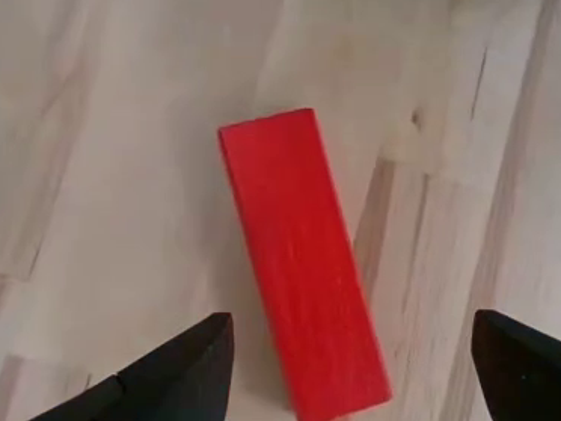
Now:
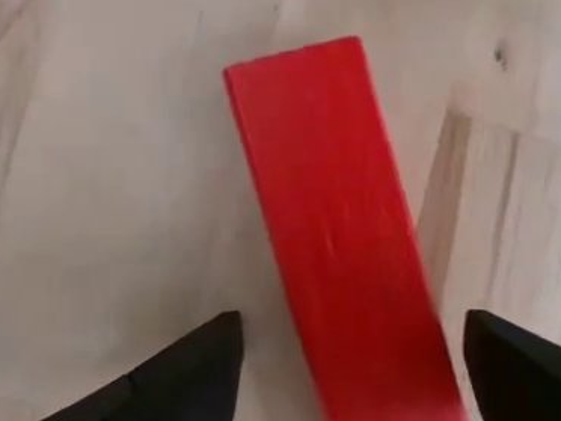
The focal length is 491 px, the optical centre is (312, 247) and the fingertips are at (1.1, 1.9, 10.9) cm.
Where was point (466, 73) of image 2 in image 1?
[391, 131]
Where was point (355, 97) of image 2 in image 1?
[309, 151]
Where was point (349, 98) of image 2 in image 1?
[305, 152]
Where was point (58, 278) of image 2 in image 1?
[97, 273]
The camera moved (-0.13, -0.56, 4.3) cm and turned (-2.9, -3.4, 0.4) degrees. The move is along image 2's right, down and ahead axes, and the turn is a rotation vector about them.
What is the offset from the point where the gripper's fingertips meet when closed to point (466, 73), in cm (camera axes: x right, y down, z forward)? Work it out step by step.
Match in image 1: (391, 131)
Lens distortion: small
Corrected for the turn = (391, 131) rotated by (2.9, 3.4, -0.4) degrees = (422, 102)
Shift in x = 422 − 466 = -44 px
Pixels from centre = 422 − 312 = 110 px
Depth = (focal length × move right − pixels from centre × move ahead) / shift = (491 × (-0.13) − 110 × 4.3) / (-44) = (-63.83 − 473) / (-44) = -536.83 / (-44) = 12.2 cm
Right of the camera = (x − centre x) × depth / focal length = (466 − 312) × 12.2 / 491 = 3.8 cm
Down from the camera = (y − centre y) × depth / focal length = (73 − 247) × 12.2 / 491 = -4.3 cm
From the fingertips = (right, down, depth) − fingertips = (3.8, -4.3, 12.2) − (1.1, 1.9, 10.9) = (2.7, -6.2, 1.3) cm
Would closing now pinch that exact spot? no
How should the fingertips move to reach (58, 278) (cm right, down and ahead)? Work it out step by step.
Match in image 1: (97, 273)
Lens distortion: small
Corrected for the turn = (97, 273) rotated by (2.9, 3.4, -0.4) degrees = (131, 249)
Shift in x = 131 − 58 = 73 px
Pixels from centre = 131 − 312 = -181 px
Depth = (focal length × move right − pixels from centre × move ahead) / shift = (491 × (-0.13) − (-181) × 4.3) / 73 = (-63.83 − (-778.3)) / 73 = 714.47 / 73 = 9.8 cm
Right of the camera = (x − centre x) × depth / focal length = (58 − 312) × 9.8 / 491 = -5.1 cm
Down from the camera = (y − centre y) × depth / focal length = (278 − 247) × 9.8 / 491 = 0.6 cm
From the fingertips = (right, down, depth) − fingertips = (-5.1, 0.6, 9.8) − (1.1, 1.9, 10.9) = (-6.2, -1.3, -1.1) cm
Would closing now pinch that exact spot? no
